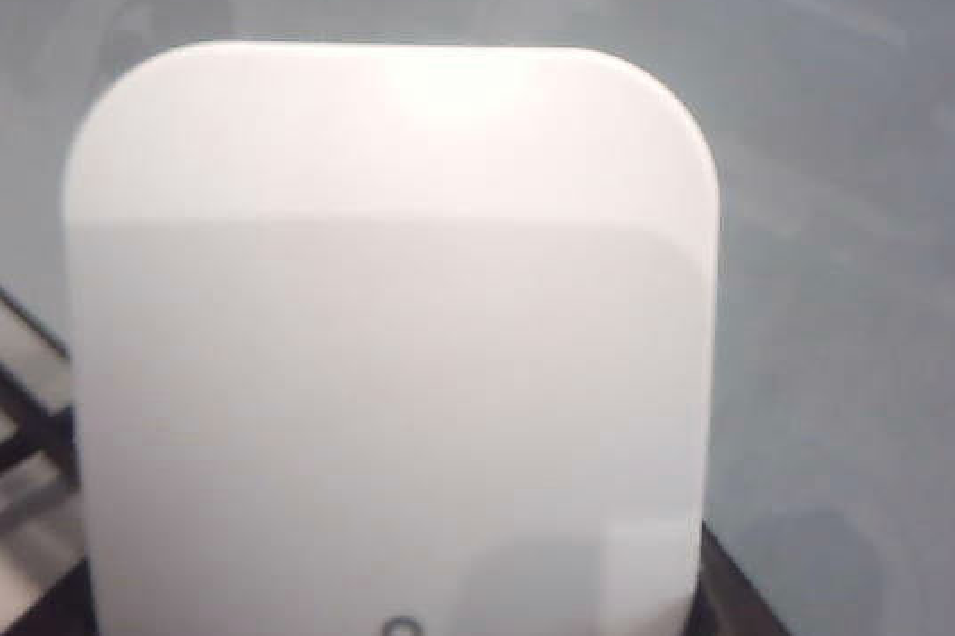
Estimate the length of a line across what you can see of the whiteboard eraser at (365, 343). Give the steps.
True span: about 5.9 cm
Edges: (70, 343), (714, 343)
Apparent span = 714 - 70 = 644 px
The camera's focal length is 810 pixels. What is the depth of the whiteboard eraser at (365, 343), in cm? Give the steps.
Distance from the camera = focal length * true span / apparent span = 810 * 5.9 / 644 = 7.4 cm
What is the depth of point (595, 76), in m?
0.08
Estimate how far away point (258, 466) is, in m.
0.08
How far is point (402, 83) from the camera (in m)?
0.07
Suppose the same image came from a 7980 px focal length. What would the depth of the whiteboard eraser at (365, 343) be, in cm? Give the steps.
Distance from the camera = focal length * true span / apparent span = 7980 * 5.9 / 644 = 73.1 cm
